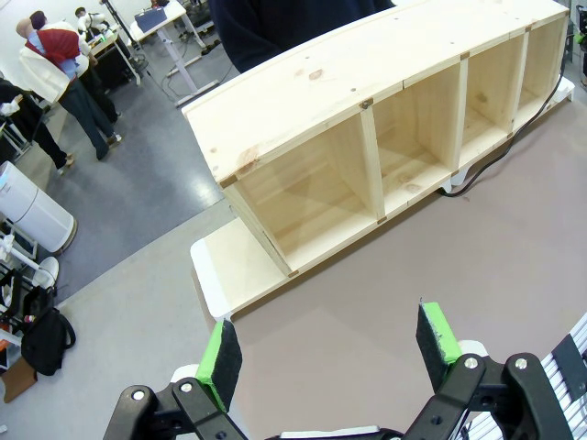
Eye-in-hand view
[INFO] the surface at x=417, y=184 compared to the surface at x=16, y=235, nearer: the surface at x=417, y=184
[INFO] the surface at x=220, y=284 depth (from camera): 0.636 meters
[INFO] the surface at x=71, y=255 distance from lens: 2.102 meters
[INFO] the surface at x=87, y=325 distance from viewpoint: 1.705 meters
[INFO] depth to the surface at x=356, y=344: 0.557 meters
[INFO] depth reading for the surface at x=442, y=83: 0.472 meters
